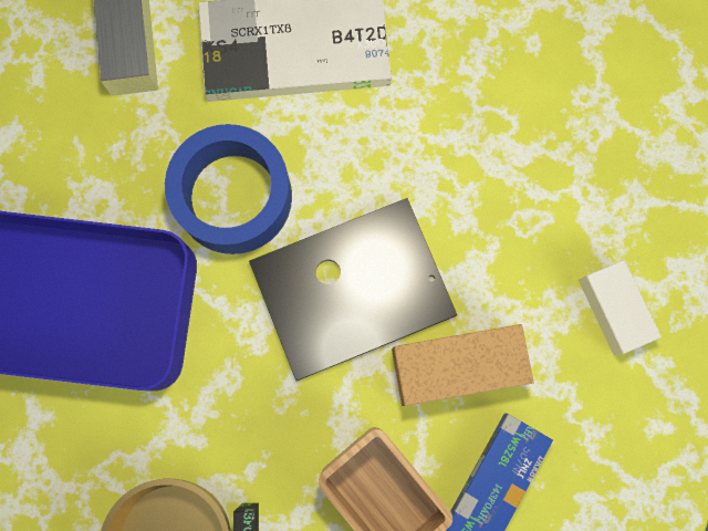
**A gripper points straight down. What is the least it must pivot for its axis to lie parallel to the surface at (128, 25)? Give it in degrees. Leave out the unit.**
90

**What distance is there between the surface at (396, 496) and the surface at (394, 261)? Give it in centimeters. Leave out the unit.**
20.1

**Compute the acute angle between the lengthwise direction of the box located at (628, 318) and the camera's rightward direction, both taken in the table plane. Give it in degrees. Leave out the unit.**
67

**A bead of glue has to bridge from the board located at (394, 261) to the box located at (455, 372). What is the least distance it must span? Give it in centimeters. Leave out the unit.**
0.5

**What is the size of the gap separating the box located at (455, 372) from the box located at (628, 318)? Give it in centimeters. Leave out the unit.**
7.2

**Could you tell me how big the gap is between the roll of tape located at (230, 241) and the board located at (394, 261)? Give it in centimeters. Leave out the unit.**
0.9

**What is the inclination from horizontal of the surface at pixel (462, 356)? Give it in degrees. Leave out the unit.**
0

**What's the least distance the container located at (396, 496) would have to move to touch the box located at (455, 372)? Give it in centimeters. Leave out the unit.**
2.7

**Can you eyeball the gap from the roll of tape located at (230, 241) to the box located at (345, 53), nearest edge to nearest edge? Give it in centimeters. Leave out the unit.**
3.9

